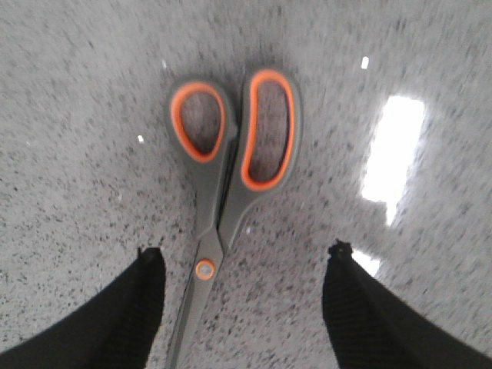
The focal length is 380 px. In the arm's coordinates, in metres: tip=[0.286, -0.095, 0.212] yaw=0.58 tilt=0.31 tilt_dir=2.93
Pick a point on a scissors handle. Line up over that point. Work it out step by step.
Scissors handle: at (247, 190)
Going straight down, the gripper lands at: (281, 203)
Gap right in the image ≈ -0.018 m
Gap up in the image ≈ 0.009 m
Image right, in the arm's axes = (cos(yaw), sin(yaw)) = (cos(0.58), sin(0.58)) = (0.836, 0.548)
Image up, in the arm's axes = (-sin(yaw), cos(yaw)) = (-0.548, 0.836)
Move = gap right × image right + gap up × image up = -0.018 × (0.836, 0.548) + 0.009 × (-0.548, 0.836) = (-0.020, -0.002) m
Goal = tip + move = (0.286, -0.095) + (-0.020, -0.002) = (0.266, -0.097) m
Length of the move = √((-0.020)² + (-0.002)²) = 0.02010 m
Lined up before moving (within 0.02 m)? 0.02010 ≥ 0.02, so no
